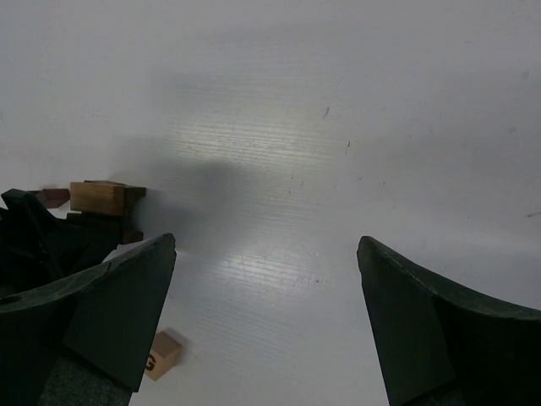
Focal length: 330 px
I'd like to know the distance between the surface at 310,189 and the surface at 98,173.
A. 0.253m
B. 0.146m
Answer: A
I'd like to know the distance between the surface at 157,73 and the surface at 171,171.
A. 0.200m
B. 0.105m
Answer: B
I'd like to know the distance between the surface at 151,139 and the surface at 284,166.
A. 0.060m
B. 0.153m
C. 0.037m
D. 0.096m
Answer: B
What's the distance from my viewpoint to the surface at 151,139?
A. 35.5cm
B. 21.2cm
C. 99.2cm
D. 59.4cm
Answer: A
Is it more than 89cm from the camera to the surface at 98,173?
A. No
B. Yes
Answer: A
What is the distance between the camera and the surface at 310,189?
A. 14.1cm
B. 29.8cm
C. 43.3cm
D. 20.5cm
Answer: B
